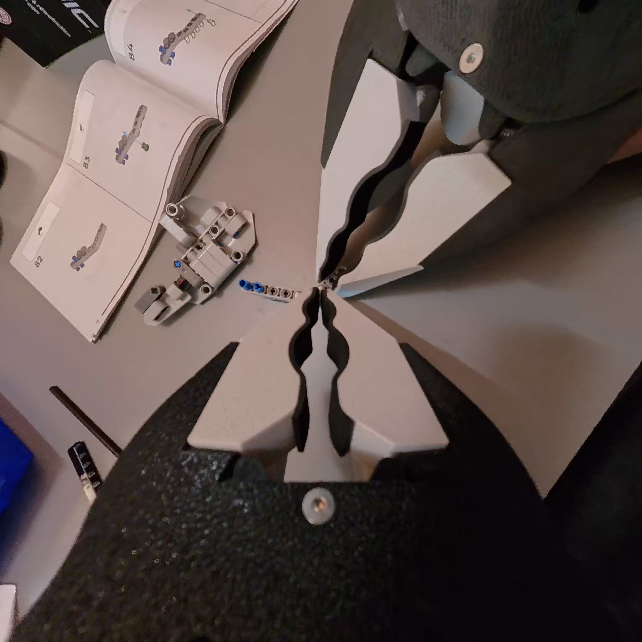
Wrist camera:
Question: Between the instruction booklet near (x=104, y=180) and the black axle rod near (x=83, y=418), what's the distance? (Unit: cm) Just the number.
Answer: 18.8

Question: What depth would a depth sensor at the camera report for the instruction booklet near (x=104, y=180)? (Unit: cm) Just the number.
Answer: 21.5

Question: Estimate the distance from the camera to the surface at (x=635, y=614). (Unit: cm) Just the number.
Answer: 13.6

Question: is the surface at (x=135, y=100) further away than 10 centimeters from cam
True or false?
Answer: True.

Question: Calculate the distance from the grey angled liftarm near (x=274, y=291) to the surface at (x=135, y=100). (Unit: cm) Just the number.
Answer: 18.3

Question: Can you tell how far the surface at (x=583, y=37) is from the camera? (Unit: cm) Just the number.
Answer: 6.1

